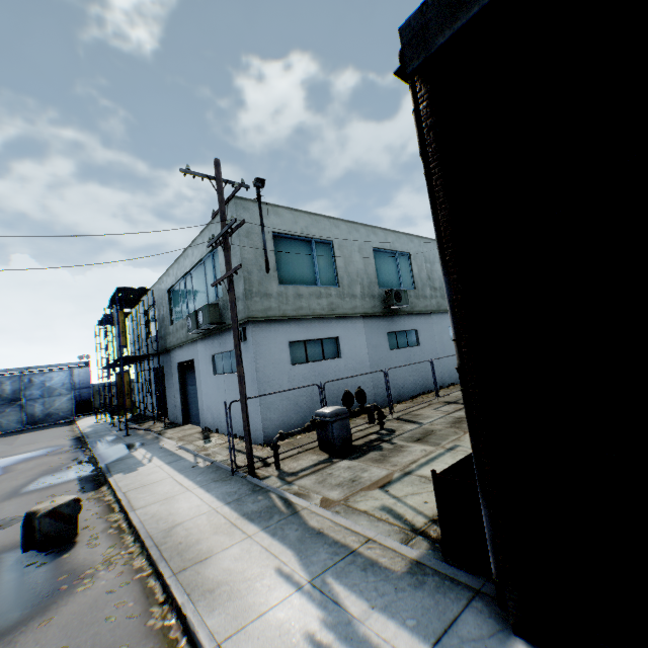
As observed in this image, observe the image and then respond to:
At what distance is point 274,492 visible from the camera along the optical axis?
803 cm

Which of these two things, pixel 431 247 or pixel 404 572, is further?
pixel 431 247

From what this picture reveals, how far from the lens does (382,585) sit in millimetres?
4414

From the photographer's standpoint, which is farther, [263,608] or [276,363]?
[276,363]

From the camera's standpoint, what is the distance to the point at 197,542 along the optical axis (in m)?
6.20

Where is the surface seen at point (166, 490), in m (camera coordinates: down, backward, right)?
(4.74, -9.22, -4.48)

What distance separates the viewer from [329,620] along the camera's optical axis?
3.97 metres

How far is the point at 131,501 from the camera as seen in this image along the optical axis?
28.7ft

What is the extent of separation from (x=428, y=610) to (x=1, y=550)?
31.1 ft

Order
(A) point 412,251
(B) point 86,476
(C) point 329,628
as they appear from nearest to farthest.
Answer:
1. (C) point 329,628
2. (B) point 86,476
3. (A) point 412,251

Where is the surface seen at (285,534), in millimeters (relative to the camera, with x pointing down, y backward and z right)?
(3929, -6059, -729)

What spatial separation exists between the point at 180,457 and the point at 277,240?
32.0 feet

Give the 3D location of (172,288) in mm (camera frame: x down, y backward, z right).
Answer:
(-2314, -20859, -9745)

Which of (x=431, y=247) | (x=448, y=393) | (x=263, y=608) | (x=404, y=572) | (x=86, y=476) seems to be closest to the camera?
(x=263, y=608)

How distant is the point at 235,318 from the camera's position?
1011 cm

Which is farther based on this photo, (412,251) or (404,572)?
(412,251)

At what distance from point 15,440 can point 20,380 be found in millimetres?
11758

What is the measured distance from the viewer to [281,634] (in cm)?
386

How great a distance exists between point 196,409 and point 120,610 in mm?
15034

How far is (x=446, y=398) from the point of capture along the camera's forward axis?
1731 centimetres

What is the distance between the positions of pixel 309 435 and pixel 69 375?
3620cm

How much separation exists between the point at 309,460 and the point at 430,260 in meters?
16.2

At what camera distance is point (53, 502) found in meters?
7.54
